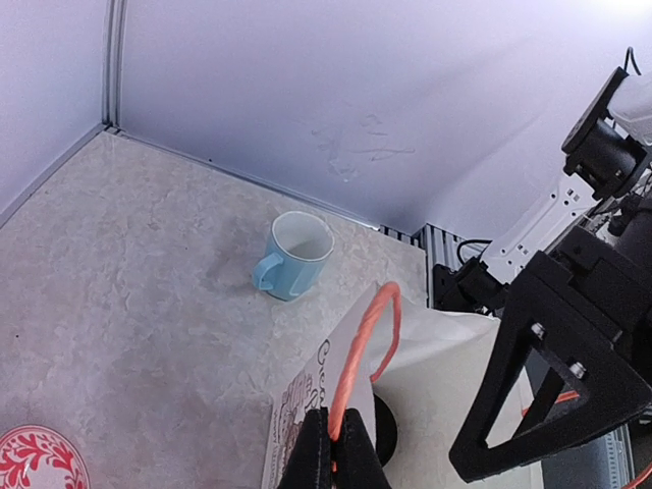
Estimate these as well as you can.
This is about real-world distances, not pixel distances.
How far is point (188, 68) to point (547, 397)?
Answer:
70.4 cm.
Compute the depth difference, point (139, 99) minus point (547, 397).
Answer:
49.5 cm.
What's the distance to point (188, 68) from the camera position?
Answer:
58.6 cm.
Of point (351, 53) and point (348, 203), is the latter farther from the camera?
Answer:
Yep.
